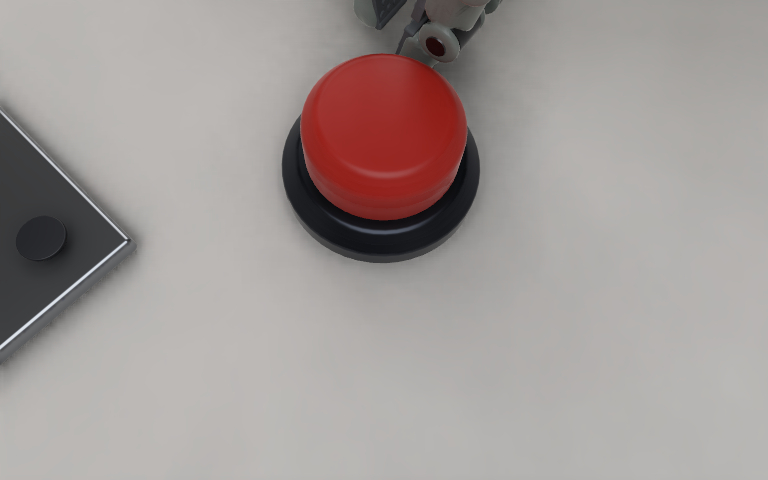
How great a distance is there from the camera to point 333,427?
0.616 feet

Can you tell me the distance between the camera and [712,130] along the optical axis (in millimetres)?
233

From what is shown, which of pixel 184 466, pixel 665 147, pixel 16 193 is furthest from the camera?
pixel 665 147

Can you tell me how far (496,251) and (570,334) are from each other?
0.038 m

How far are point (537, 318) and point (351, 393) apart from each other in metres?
0.068

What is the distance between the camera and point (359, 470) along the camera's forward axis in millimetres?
183

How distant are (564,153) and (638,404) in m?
0.094

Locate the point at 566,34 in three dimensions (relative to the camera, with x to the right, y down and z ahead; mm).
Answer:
(76, -86, 248)

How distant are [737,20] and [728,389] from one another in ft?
0.522

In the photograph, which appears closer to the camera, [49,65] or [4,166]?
[4,166]

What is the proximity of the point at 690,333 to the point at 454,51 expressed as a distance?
12.5 cm

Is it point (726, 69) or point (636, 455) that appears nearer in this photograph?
point (636, 455)

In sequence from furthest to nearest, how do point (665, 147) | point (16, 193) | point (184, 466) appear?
point (665, 147)
point (16, 193)
point (184, 466)

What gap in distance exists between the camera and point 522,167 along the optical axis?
0.224 meters

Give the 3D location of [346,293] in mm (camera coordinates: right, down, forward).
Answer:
(-13, 18, 204)

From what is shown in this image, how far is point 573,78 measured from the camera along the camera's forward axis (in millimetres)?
240

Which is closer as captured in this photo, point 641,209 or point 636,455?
point 636,455

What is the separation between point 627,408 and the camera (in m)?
0.193

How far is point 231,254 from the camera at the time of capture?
20.7cm

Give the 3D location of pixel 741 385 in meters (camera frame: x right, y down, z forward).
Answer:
(0.119, 0.049, 0.197)

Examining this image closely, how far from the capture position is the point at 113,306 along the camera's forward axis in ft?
0.653

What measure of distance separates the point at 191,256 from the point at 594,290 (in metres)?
0.141

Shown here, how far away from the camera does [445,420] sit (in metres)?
0.190
